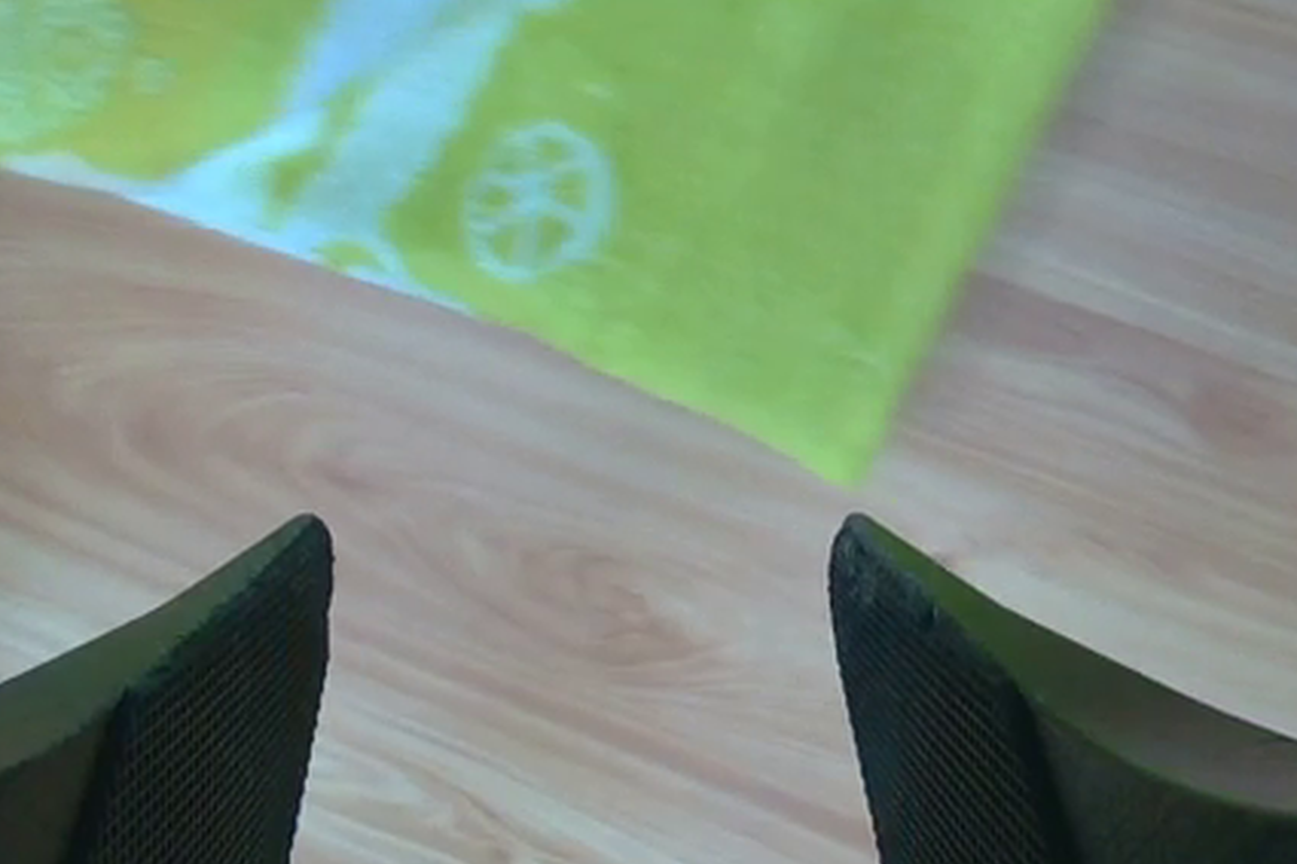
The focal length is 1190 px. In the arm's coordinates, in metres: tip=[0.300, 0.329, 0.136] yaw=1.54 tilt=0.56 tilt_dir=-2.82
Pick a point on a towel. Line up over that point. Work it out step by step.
Towel: pixel (648, 41)
Spot straight below the gripper: (691, 331)
Error right in the picture ≈ -0.010 m
Error up in the picture ≈ 0.057 m
Picture right, in the arm's axes = (cos(yaw), sin(yaw)) = (cos(1.54), sin(1.54)) = (0.031, 1.000)
Picture up, in the arm's axes = (-sin(yaw), cos(yaw)) = (-1.000, 0.031)
Move = error right * picture right + error up * picture up = -0.010 * (0.031, 1.000) + 0.057 * (-1.000, 0.031) = (-0.057, -0.008) m
Goal = tip + move = (0.300, 0.329) + (-0.057, -0.008) = (0.243, 0.321) m
Length of the move = sqrt((-0.057)^2 + (-0.008)^2) = 0.058 m
Lined up before the move (within 0.02 m)? 0.058 >= 0.02, so no
